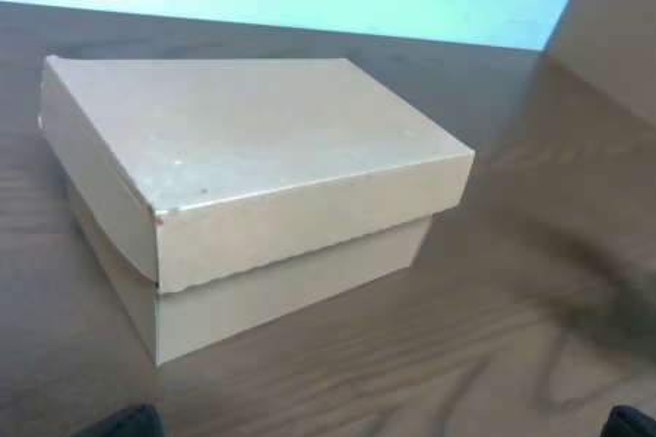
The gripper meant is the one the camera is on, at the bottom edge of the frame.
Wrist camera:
The planar move that aligns the end effector with the box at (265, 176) is 0.049 m left and 0.014 m up.
Measured along the approach axis, the fingertips are short of the box by 0.136 m.
